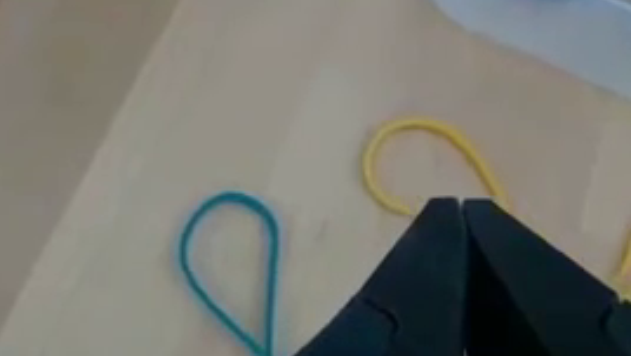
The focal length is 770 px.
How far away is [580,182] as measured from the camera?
23.9 cm

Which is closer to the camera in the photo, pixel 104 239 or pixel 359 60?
pixel 104 239

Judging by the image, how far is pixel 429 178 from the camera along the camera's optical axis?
23.3cm

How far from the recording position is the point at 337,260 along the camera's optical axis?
0.223 metres

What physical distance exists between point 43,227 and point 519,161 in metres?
0.141

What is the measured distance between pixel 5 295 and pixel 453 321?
0.556 feet

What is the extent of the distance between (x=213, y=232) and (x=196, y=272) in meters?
0.012

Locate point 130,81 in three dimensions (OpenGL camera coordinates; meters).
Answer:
(-0.055, 0.029, -0.229)

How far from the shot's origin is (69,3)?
0.764ft

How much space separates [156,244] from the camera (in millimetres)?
218

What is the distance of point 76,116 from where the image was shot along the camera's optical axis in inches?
8.84

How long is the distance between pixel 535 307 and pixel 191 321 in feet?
0.506

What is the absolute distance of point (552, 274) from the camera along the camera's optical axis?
0.079m

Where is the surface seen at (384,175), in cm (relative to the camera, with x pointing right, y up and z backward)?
(2.1, 0.1, -23.1)

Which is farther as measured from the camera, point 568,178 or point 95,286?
point 568,178

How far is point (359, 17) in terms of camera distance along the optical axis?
0.244m
